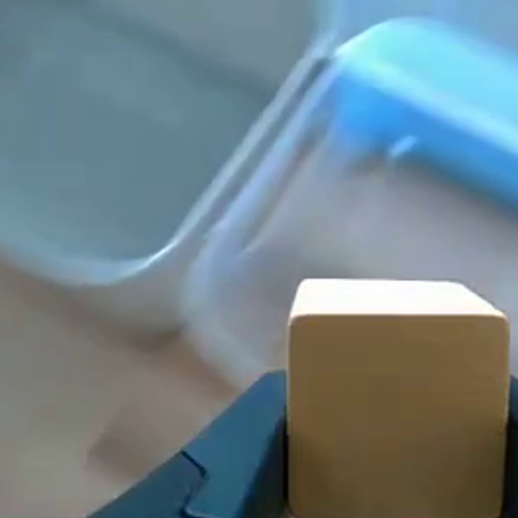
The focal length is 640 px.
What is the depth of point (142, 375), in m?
0.257
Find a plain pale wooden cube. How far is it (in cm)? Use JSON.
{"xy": [395, 399], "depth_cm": 8.4}
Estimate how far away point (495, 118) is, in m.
0.253
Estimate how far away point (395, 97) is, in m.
0.257
